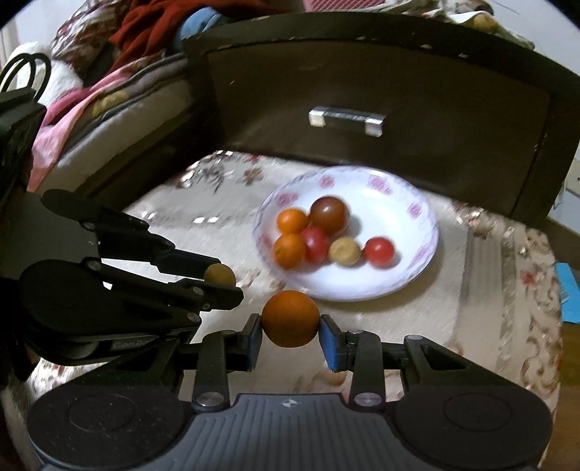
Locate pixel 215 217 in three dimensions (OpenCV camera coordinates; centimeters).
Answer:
(-9.9, -4.9, 33.2)

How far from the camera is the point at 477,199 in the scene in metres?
0.26

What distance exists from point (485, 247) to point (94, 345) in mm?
332

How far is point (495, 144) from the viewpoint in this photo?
20.6 centimetres

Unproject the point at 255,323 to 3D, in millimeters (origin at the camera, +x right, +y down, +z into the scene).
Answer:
(-17, 32, 122)

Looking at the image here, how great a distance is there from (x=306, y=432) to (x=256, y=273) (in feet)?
0.74

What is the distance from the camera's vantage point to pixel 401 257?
0.24m

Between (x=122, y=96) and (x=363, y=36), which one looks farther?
(x=122, y=96)

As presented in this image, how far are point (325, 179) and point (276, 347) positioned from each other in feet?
0.66

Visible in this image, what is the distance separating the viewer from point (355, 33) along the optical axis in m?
0.20

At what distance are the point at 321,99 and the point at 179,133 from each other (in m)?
0.27

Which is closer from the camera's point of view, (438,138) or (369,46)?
(369,46)

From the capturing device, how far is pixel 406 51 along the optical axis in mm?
193

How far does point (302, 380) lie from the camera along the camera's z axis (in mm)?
193

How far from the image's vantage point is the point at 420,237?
0.779ft

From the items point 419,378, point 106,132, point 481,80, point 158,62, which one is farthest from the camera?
point 158,62

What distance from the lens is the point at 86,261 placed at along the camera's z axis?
95 mm

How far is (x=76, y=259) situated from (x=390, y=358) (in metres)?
0.13

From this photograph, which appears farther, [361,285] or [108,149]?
[108,149]

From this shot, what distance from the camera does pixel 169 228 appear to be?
32.9 centimetres

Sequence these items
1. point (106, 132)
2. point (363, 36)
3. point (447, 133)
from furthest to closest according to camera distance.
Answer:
point (106, 132), point (447, 133), point (363, 36)

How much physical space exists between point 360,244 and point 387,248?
42 millimetres

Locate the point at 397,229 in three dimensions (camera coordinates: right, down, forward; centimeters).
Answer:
(11.0, -2.8, 26.4)
